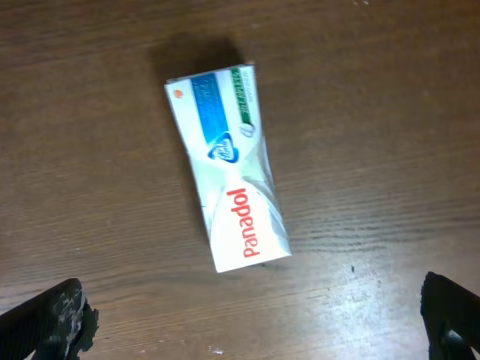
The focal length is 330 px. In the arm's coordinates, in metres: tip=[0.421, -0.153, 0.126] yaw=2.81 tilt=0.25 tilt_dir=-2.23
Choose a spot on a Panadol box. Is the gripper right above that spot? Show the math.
Panadol box: at (227, 196)
Where the gripper would land: (227, 205)
Offset right in the picture ≈ 0.000 m
Offset up in the picture ≈ 0.006 m
Picture right, in the arm's axes = (cos(yaw), sin(yaw)) = (cos(2.81), sin(2.81)) = (-0.946, 0.326)
Picture up, in the arm's axes = (-sin(yaw), cos(yaw)) = (-0.326, -0.946)
Move = offset right * picture right + offset up * picture up = 0.000 * (-0.946, 0.326) + 0.006 * (-0.326, -0.946) = (-0.002, -0.006) m
New position = tip + move = (0.421, -0.153) + (-0.002, -0.006) = (0.419, -0.159) m
Distance to move = sqrt((-0.002)^2 + (-0.006)^2) = 0.006 m
Lined up (within 0.02 m)? 0.006 < 0.02, so yes
